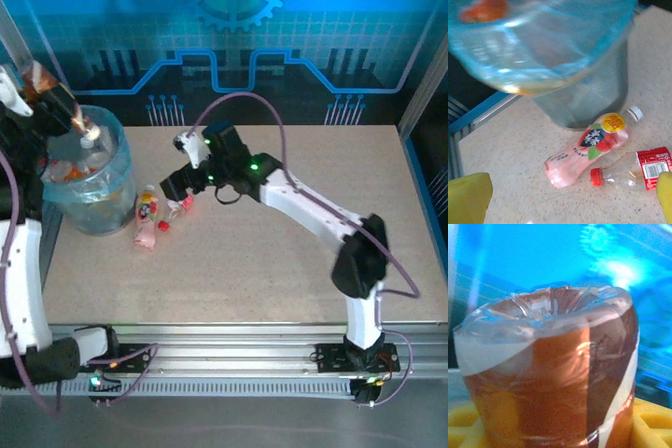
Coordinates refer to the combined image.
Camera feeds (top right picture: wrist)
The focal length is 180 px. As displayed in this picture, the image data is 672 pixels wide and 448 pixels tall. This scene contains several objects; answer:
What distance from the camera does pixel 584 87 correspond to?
297 mm

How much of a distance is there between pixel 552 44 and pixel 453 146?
499 mm

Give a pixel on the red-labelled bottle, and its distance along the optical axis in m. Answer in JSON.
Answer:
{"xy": [653, 169], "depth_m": 0.259}

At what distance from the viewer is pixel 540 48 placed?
19.2 centimetres

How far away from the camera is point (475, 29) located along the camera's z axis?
18.6 centimetres

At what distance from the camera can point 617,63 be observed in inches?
11.55

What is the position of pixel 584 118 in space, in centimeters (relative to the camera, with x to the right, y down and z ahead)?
(4.8, 1.2, 34.7)

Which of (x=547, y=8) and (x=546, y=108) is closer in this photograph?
(x=547, y=8)

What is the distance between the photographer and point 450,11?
0.247 meters

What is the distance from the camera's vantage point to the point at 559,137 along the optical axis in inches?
16.44

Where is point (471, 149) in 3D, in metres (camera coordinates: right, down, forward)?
(-0.235, 0.099, 0.500)

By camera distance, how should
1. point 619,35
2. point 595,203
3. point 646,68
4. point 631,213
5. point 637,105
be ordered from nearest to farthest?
1. point 619,35
2. point 631,213
3. point 595,203
4. point 637,105
5. point 646,68

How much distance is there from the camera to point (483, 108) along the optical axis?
0.600 metres

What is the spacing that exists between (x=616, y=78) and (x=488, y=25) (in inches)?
8.61

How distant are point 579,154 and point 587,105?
87mm

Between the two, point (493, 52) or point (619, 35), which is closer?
point (493, 52)

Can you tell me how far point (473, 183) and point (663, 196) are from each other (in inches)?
3.47

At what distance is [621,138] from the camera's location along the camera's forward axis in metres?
0.314
